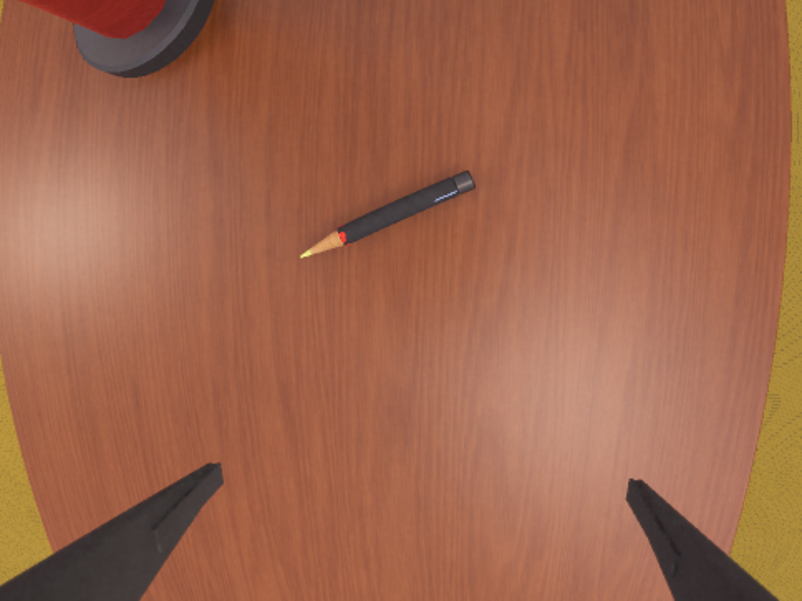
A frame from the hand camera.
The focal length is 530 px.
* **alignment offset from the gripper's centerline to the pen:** 0.023 metres to the left, then 0.069 metres up.
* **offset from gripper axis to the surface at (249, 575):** 0.137 metres to the left, then 0.154 metres down.
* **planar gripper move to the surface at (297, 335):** 0.080 metres to the left, then 0.007 metres up.
